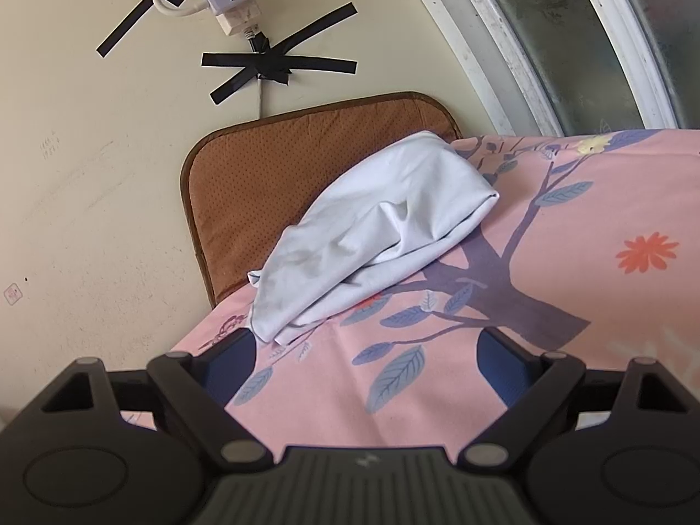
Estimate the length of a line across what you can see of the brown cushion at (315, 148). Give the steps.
True size ≈ 35.0 cm
Endpoints: (191, 234), (397, 93)
Apparent size = √((397 − 191)² + (234 − 93)²) = 250 px
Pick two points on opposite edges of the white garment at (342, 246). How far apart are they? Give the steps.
True size ≈ 22.3 cm
Endpoints: (251, 308), (468, 163)
Apparent size = √((468 − 251)² + (308 − 163)²) = 261 px
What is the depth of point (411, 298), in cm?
28.5
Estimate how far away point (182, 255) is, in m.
0.536
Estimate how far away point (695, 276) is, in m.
0.142
